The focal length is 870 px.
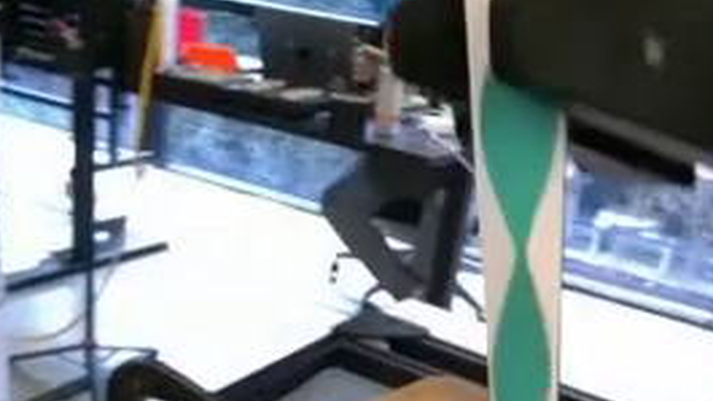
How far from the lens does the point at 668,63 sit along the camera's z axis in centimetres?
10.9

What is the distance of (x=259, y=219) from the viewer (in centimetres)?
367.5

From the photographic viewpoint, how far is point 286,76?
250.8cm

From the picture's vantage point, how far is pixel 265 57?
254.8 centimetres

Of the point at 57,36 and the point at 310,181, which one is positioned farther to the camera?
the point at 310,181

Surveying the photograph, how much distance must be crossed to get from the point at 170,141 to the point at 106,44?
1.53 meters

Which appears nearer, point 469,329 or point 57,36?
point 469,329

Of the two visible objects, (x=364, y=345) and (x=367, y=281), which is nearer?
(x=364, y=345)

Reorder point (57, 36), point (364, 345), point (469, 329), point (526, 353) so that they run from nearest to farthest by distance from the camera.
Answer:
point (526, 353) → point (364, 345) → point (469, 329) → point (57, 36)

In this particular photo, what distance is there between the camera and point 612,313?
3.19 meters

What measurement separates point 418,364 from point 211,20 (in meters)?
2.51

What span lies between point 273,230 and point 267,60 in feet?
4.00

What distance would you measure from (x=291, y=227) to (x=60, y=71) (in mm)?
1389

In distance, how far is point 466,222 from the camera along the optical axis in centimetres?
245.2

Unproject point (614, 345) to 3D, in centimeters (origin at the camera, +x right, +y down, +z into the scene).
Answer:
(89.0, 49.9, 291.3)

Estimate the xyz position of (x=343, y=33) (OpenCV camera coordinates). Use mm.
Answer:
(-32, -455, 2485)

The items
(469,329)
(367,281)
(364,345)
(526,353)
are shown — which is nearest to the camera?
(526,353)

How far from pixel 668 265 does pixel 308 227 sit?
144.4cm

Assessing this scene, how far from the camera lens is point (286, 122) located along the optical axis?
215.6cm

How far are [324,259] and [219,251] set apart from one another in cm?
40.5

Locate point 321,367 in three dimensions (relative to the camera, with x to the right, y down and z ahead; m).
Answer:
(-0.026, 0.128, 0.660)

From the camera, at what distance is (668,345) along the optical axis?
296.5 cm

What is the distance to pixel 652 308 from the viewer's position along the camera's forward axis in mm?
3268
